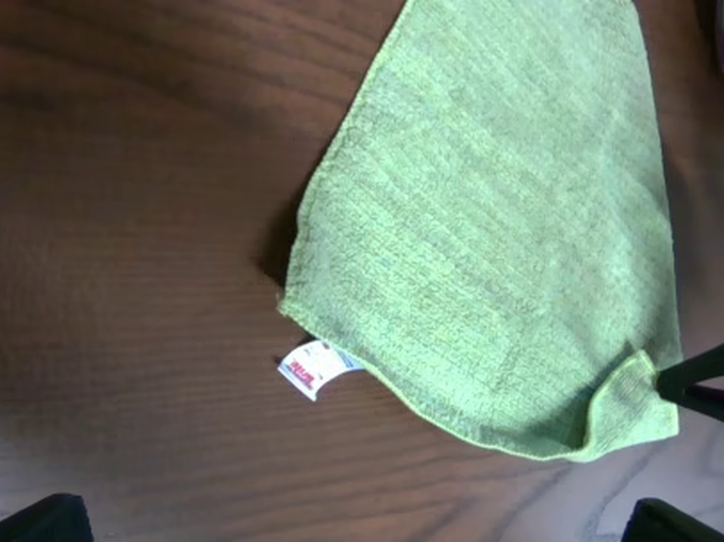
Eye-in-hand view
As the frame is displayed, does the green cloth at (482, 275) sit down or up from the small white tag? -> Up.
Taking the small white tag as reference, does the green cloth at (482, 275) lie to the right or left of it in the picture? -> Right.
fingertips short of the small white tag after moving the gripper 30 centimetres forward? -> No.
